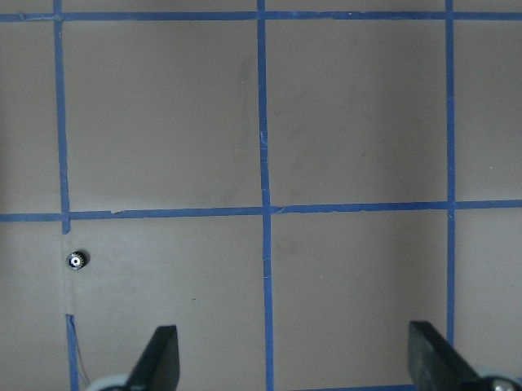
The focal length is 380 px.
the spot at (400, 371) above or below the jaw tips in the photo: Below.
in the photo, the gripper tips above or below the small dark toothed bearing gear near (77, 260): Below.
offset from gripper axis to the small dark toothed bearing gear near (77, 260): 24 cm left, then 5 cm down.
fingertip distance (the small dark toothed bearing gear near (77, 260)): 39 cm.
